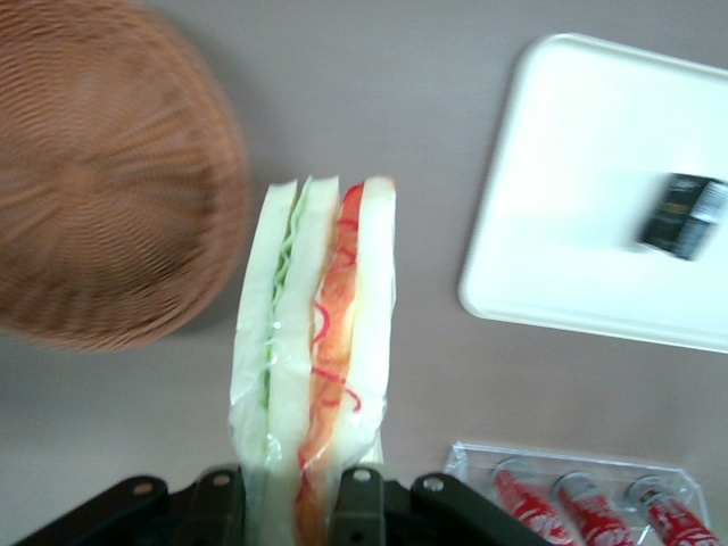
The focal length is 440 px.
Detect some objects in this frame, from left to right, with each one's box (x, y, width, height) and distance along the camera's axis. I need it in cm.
- brown wicker basket: [0, 0, 249, 350]; 38.2 cm
- clear plastic container: [445, 442, 265, 104]; 53.5 cm
- white tray: [460, 34, 268, 319]; 40.6 cm
- red soda can: [494, 457, 82, 89]; 49.3 cm
- red soda can: [554, 472, 83, 74]; 51.8 cm
- red soda can: [627, 477, 96, 69]; 51.0 cm
- small black box: [639, 173, 89, 87]; 39.9 cm

